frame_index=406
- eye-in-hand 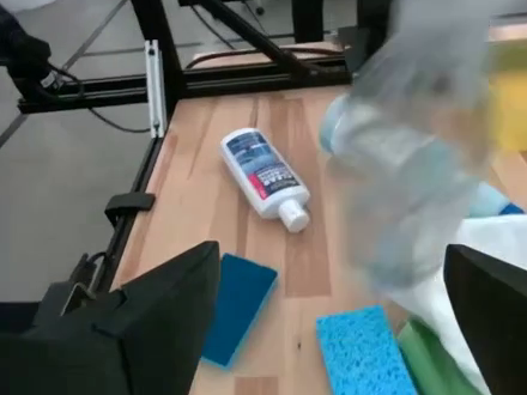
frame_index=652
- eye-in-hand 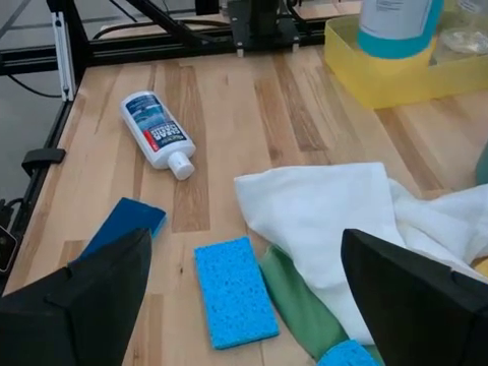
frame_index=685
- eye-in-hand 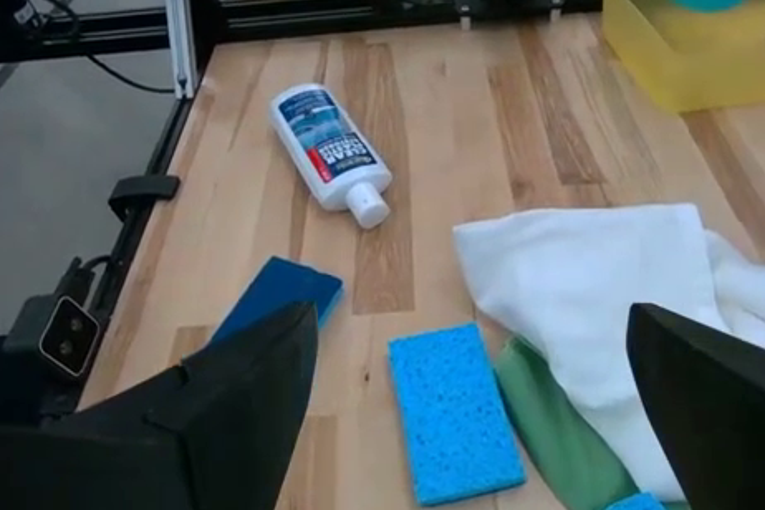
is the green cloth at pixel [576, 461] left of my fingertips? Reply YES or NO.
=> NO.
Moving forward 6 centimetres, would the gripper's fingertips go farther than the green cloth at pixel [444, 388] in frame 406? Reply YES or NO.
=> NO.
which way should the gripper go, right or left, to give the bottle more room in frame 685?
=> right
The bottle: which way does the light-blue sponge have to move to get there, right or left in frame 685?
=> left
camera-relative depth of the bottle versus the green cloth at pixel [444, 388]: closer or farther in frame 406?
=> farther
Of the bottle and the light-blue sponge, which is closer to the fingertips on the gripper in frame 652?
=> light-blue sponge
